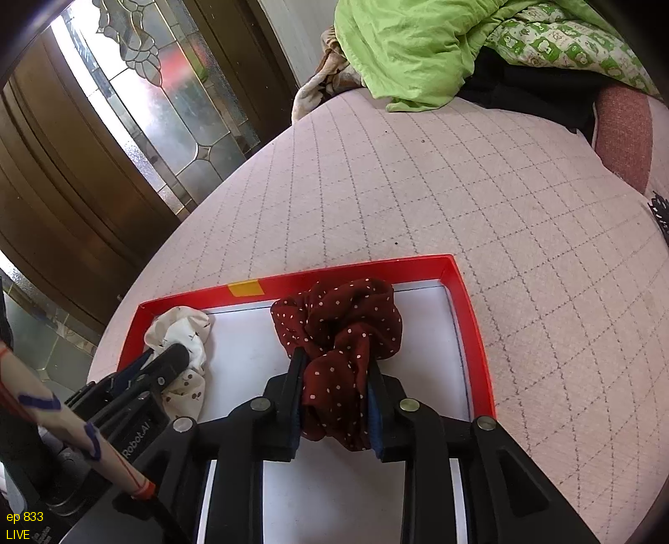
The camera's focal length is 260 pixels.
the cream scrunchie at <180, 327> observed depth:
6.4 in
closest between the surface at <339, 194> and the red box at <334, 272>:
the red box at <334, 272>
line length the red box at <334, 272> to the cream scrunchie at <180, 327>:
4.7 in
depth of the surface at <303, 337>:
4.6 in
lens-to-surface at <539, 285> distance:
5.3 in
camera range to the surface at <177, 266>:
10.5 in
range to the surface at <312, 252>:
8.3 in
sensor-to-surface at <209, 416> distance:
5.6 in
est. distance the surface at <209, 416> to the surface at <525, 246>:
10.2 in
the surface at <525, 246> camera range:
6.0 in
